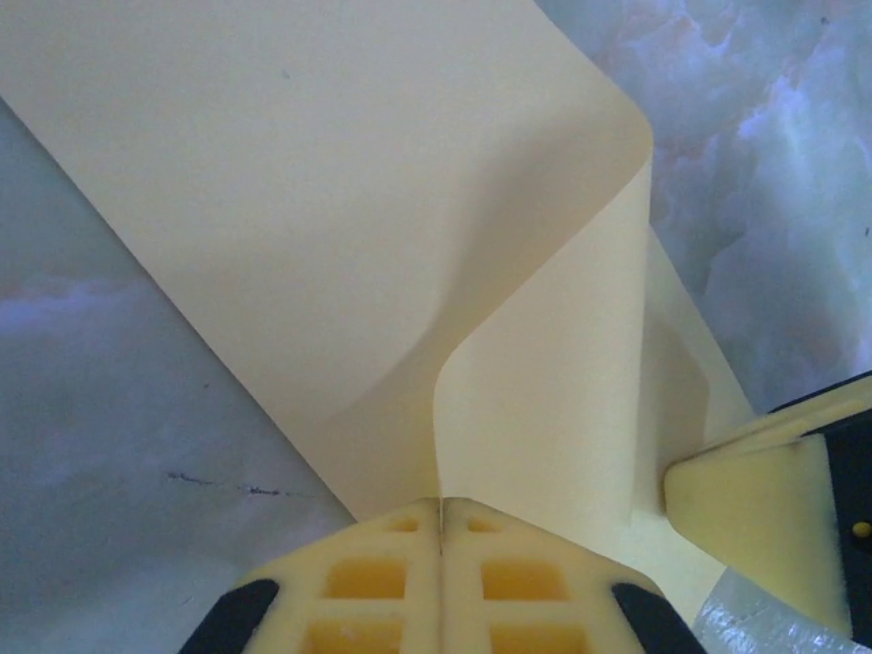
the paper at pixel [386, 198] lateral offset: left 1 centimetre
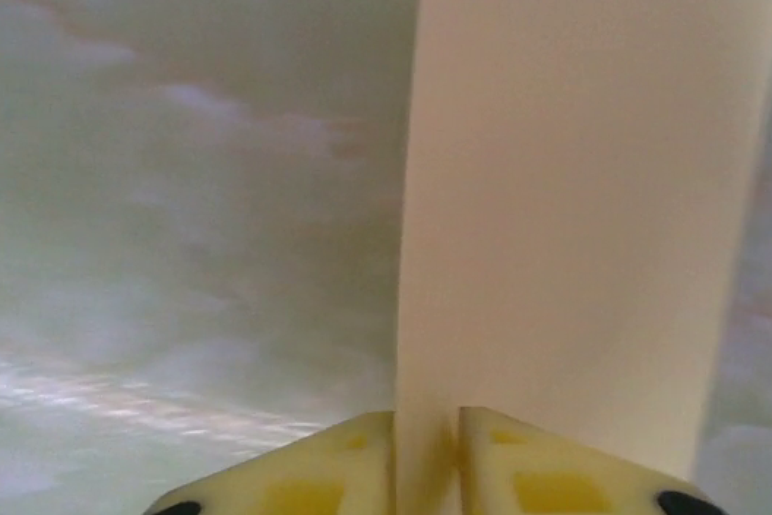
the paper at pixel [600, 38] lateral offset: right 4 centimetres
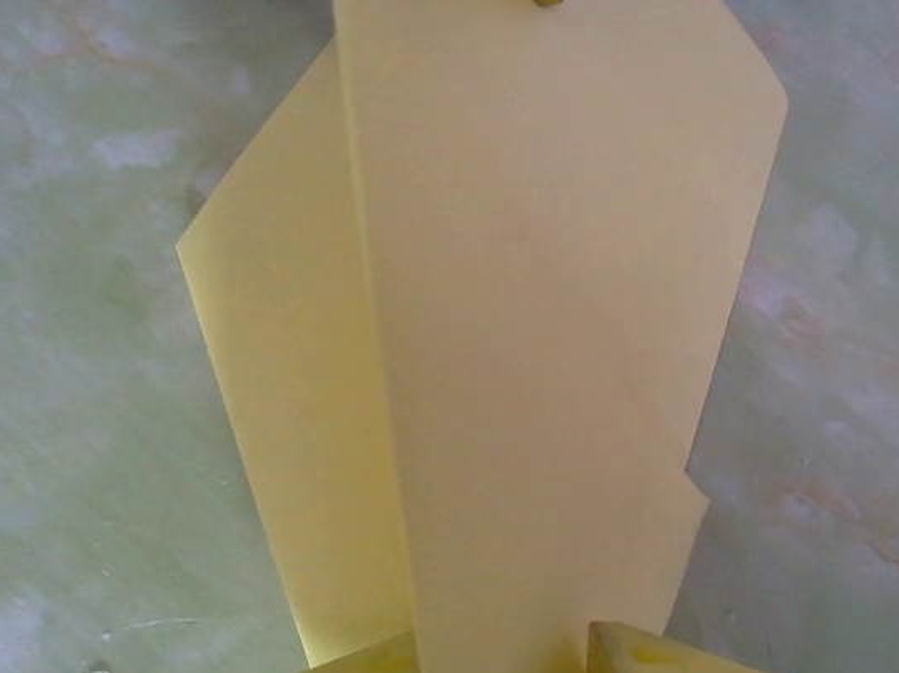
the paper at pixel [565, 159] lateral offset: right 1 centimetre
